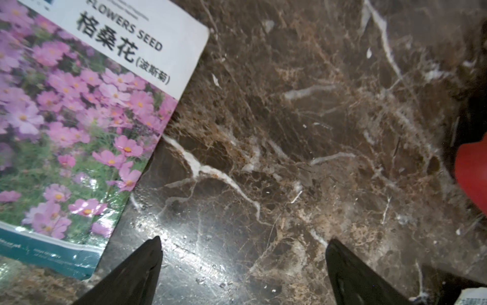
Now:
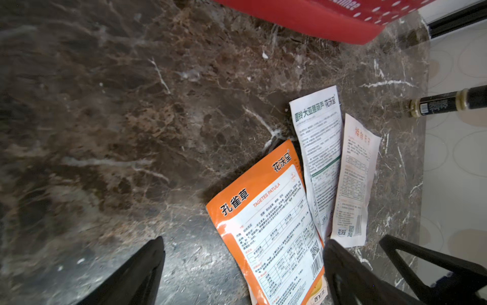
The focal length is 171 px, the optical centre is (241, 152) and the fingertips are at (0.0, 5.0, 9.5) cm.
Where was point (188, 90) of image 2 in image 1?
[393, 228]
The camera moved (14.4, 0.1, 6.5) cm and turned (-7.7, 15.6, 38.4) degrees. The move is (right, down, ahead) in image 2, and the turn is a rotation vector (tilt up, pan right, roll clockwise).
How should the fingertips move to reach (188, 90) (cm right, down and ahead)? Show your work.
Match in image 1: (393, 228)
Lens distortion: small
Corrected for the turn = (393, 228) rotated by (7.7, -15.6, -38.4) degrees = (330, 117)
Disparity in x = 330 - 188 = 142 px
Pixels from centre = 330 - 241 = 89 px
Depth = (focal length * move right - pixels from centre * move ahead) / disparity = (171 * 14.4 - 89 * 6.5) / 142 = (2462.4 - 578.5) / 142 = 1883.9 / 142 = 13.3 cm
Right of the camera ≈ -4.1 cm
Down from the camera ≈ -4.5 cm
From the fingertips = (right, down, depth) - fingertips = (-4.1, -4.5, 13.3) - (0.0, 5.0, 9.5) = (-4.1, -9.5, 3.8) cm
If I closed now, would that point be between the fingertips? no
